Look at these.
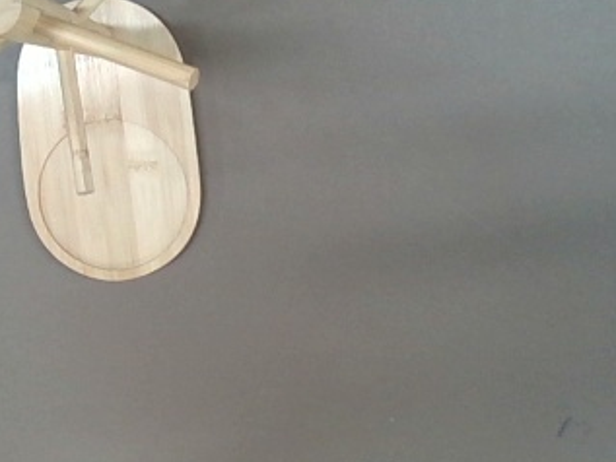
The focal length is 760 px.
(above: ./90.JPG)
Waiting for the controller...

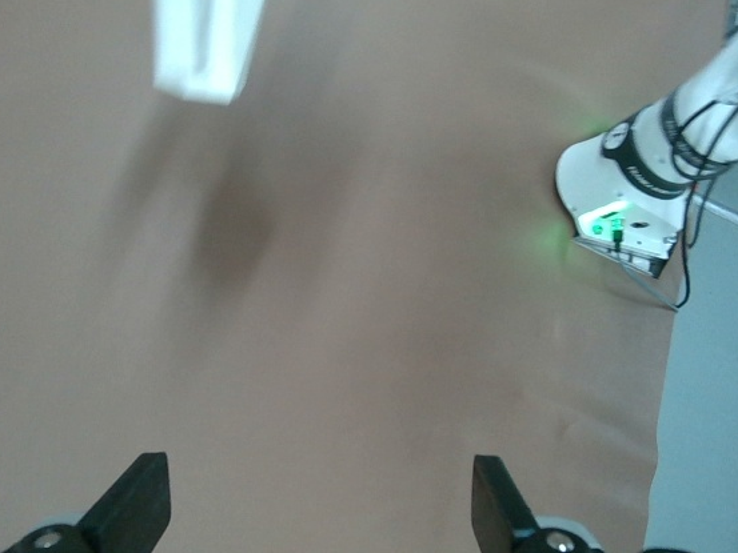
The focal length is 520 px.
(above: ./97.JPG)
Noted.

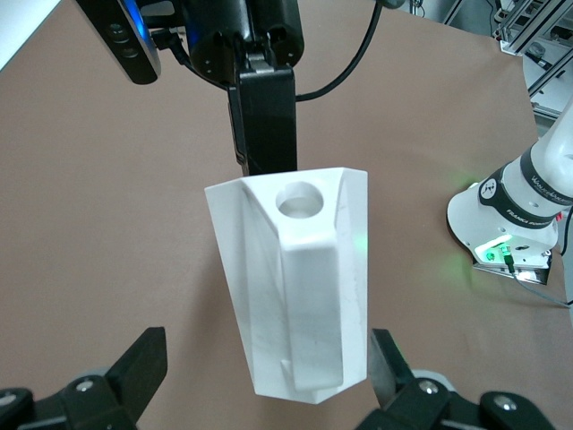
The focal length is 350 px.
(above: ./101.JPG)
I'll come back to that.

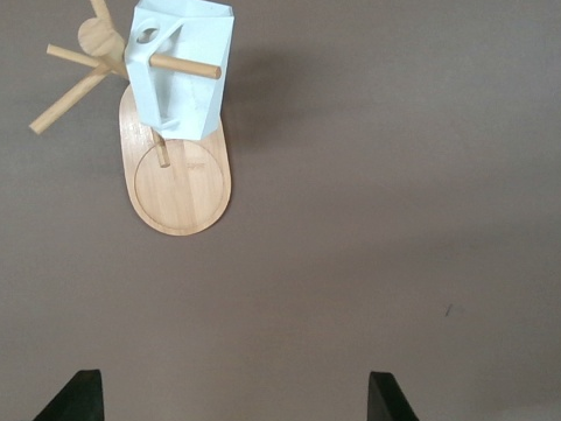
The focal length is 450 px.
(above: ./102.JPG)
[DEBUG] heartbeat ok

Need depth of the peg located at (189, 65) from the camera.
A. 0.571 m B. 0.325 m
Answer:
B
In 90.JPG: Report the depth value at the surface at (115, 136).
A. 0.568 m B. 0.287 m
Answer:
A
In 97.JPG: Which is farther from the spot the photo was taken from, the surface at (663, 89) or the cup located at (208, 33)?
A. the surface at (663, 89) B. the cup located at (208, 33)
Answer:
A
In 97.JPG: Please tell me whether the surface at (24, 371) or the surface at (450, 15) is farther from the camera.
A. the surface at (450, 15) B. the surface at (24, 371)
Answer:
A
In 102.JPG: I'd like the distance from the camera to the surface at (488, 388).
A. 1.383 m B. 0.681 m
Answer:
B
